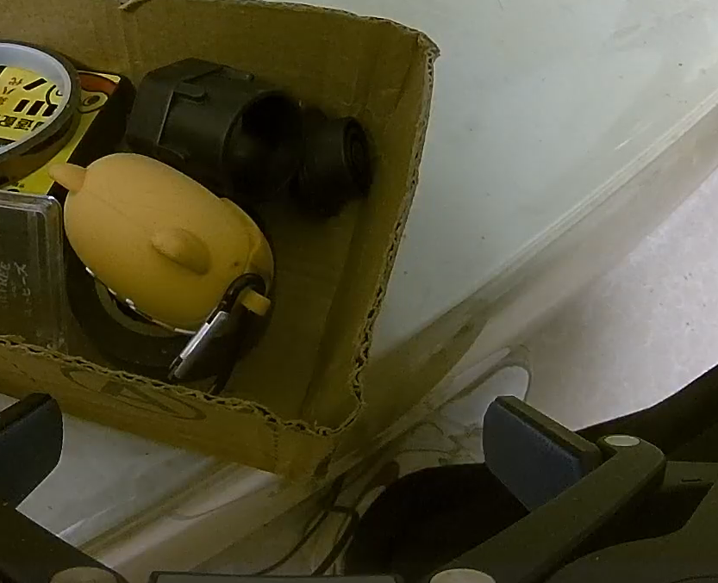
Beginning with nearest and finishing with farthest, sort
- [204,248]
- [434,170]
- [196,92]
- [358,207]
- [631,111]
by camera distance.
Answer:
[204,248]
[196,92]
[358,207]
[434,170]
[631,111]

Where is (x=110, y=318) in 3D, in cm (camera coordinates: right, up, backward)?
(-7.8, -0.9, -19.3)

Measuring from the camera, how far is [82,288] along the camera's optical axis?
188 millimetres

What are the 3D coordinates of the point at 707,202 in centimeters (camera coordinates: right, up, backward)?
(54.2, 12.5, -88.8)

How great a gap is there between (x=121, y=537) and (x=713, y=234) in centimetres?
92.5

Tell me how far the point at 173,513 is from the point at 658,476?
17.2cm

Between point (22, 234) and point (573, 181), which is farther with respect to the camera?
point (573, 181)

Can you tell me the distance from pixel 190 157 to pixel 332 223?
0.224 ft

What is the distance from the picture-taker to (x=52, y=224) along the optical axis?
17.7 centimetres

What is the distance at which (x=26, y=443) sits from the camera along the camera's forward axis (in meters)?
0.102

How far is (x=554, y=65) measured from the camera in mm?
310

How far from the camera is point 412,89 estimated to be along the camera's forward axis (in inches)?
7.76

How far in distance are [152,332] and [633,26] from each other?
1.039 feet

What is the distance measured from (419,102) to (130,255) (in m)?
0.094

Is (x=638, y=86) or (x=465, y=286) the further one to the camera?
(x=638, y=86)

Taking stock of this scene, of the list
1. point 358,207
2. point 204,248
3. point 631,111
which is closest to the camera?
point 204,248

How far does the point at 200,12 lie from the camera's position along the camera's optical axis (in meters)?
0.205

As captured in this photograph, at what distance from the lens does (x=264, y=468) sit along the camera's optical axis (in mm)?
201

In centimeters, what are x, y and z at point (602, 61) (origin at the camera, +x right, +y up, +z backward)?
(13.5, 12.1, -31.7)

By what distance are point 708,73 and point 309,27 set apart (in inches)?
10.33

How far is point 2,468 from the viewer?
0.093 metres

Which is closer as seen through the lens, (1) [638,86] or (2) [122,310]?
(2) [122,310]

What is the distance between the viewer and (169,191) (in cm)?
16.9
